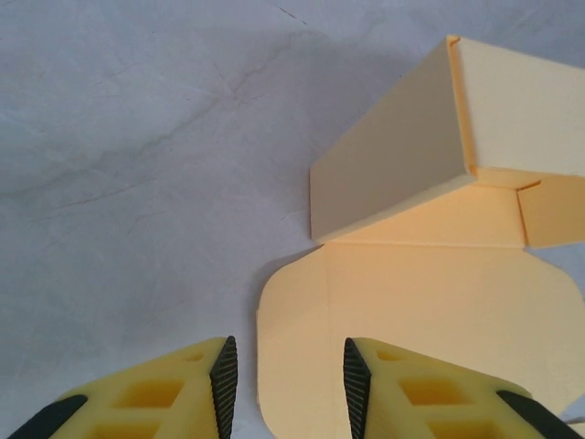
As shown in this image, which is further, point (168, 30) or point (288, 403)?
point (168, 30)

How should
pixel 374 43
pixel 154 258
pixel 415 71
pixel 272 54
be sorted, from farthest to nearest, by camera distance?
pixel 374 43
pixel 272 54
pixel 154 258
pixel 415 71

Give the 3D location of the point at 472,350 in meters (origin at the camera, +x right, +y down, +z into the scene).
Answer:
(0.103, 0.072, 0.198)

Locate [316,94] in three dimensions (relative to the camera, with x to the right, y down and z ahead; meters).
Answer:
(0.017, -0.072, 0.204)

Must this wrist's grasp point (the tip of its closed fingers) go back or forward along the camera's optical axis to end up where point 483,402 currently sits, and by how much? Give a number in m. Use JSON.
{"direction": "back", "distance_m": 0.035}

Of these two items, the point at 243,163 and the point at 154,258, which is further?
the point at 243,163

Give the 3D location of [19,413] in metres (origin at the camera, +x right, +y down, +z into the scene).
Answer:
(-0.098, 0.070, 0.130)

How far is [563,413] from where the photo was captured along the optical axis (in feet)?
0.685

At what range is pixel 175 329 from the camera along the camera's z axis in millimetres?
153

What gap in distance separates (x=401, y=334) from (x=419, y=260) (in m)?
0.042

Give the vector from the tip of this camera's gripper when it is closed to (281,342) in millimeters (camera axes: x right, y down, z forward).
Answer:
(-4, 21, 73)

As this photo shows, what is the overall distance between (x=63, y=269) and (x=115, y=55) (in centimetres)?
10.3

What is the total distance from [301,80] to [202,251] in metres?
0.111

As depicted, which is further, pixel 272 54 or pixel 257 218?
pixel 272 54

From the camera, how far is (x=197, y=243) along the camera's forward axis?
16.4 cm

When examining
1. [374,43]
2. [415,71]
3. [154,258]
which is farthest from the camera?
[374,43]

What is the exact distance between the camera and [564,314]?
8.93 inches

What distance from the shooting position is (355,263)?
0.187 metres

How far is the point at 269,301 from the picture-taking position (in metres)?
0.168

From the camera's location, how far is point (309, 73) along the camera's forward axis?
0.205 m

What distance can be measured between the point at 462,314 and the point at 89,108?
0.721 ft

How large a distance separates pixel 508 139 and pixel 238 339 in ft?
0.421

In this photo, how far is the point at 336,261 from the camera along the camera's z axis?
184 mm

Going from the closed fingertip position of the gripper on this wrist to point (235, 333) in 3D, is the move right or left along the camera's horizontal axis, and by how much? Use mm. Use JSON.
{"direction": "left", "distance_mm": 24}

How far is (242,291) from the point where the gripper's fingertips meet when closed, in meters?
0.076

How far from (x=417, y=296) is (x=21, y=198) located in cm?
19.3

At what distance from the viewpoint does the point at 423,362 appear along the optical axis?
0.240 feet
